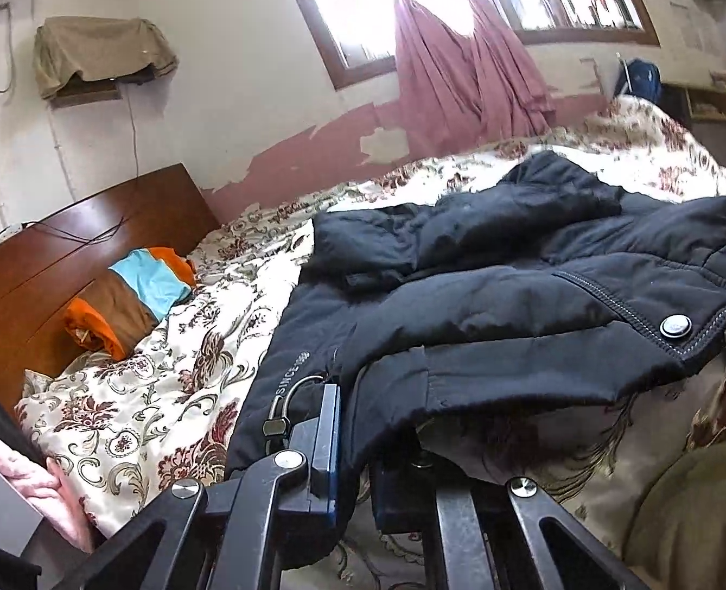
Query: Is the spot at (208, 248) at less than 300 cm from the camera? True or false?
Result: True
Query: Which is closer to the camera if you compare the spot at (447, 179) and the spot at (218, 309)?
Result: The spot at (218, 309)
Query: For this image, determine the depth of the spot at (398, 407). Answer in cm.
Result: 8.5 cm
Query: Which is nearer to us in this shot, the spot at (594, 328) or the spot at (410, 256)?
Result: The spot at (594, 328)
